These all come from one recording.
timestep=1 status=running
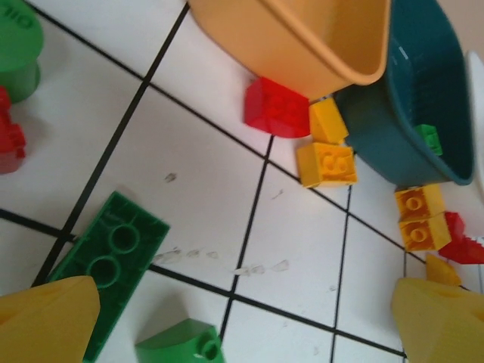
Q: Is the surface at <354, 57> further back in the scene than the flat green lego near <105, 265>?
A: Yes.
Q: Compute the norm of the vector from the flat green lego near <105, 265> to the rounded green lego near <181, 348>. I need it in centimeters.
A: Approx. 5.0 cm.
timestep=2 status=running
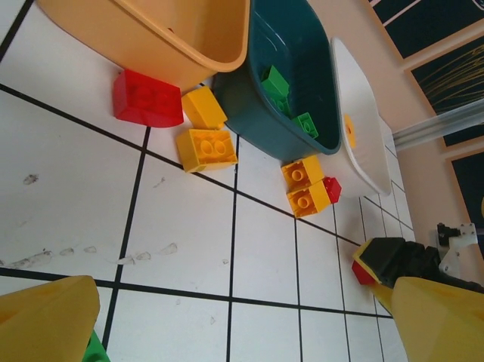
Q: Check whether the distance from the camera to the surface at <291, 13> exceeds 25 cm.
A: Yes.
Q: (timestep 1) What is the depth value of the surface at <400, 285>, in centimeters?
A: Approx. 9.0 cm.
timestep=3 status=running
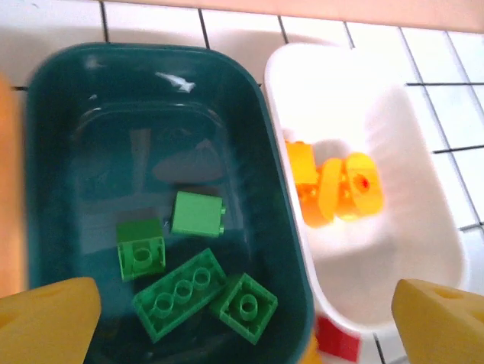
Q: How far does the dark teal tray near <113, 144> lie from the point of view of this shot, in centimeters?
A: Approx. 25.5 cm.
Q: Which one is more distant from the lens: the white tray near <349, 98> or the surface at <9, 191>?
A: The white tray near <349, 98>.
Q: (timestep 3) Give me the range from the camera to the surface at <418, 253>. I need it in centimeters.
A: Approx. 29.2 cm.
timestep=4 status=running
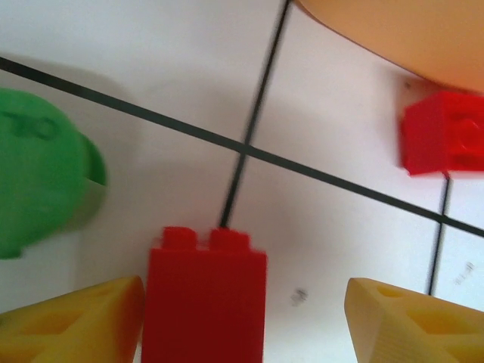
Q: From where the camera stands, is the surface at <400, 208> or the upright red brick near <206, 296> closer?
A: The upright red brick near <206, 296>.
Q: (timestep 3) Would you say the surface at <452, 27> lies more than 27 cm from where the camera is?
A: Yes.
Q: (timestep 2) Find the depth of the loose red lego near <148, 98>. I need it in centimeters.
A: Approx. 22.0 cm.
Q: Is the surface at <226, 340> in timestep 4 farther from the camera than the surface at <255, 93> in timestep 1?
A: No.
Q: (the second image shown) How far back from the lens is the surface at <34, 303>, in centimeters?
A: Approx. 7.2 cm.
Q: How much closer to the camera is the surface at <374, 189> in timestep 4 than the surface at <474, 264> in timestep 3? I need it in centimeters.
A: 21.8 cm.
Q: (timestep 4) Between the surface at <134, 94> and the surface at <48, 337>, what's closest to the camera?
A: The surface at <48, 337>.
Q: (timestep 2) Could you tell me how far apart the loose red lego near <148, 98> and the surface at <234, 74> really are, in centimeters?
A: Approx. 8.8 cm.
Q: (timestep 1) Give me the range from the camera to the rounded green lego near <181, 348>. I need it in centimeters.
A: Approx. 13.3 cm.
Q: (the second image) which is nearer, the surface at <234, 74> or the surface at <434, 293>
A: The surface at <434, 293>.
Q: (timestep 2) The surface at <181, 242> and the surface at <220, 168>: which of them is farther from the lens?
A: The surface at <220, 168>.
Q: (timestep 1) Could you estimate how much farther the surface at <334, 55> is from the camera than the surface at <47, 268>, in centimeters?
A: Approx. 5.8 cm.
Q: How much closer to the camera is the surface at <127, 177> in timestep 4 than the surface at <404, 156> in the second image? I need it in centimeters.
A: 74.5 cm.
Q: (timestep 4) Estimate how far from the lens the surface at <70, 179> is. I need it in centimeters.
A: Approx. 7.1 cm.
